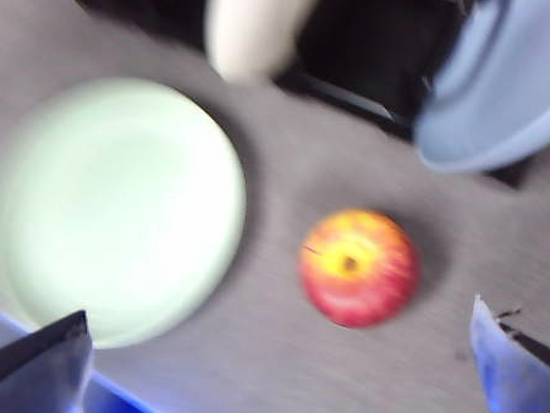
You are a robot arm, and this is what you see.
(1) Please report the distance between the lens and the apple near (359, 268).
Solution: 0.321m.
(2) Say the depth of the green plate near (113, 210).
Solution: 0.427m.
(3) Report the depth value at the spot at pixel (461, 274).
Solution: 0.359m.
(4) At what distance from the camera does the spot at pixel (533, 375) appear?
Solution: 0.103m.
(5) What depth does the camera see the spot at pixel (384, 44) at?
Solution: 0.410m.
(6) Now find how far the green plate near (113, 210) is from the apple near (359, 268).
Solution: 0.207m.
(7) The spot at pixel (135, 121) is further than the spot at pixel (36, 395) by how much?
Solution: 0.342m.
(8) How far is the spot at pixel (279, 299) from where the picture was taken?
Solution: 0.384m.
